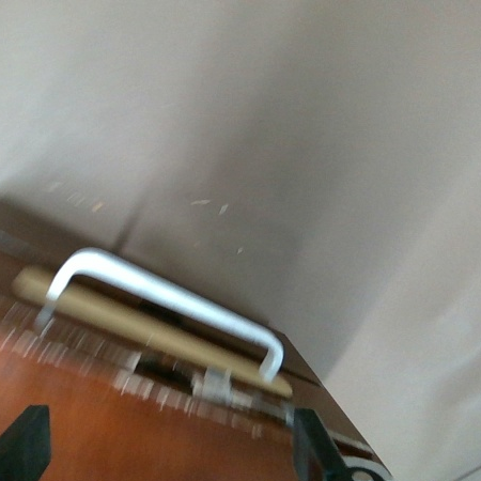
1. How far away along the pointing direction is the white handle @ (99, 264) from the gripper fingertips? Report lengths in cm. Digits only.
9.0
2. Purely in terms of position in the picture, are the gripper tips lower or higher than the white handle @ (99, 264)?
lower
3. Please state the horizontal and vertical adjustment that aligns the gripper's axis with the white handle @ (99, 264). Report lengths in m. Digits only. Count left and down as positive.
[+0.049, -0.053]
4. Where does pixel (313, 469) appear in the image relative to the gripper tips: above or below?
below
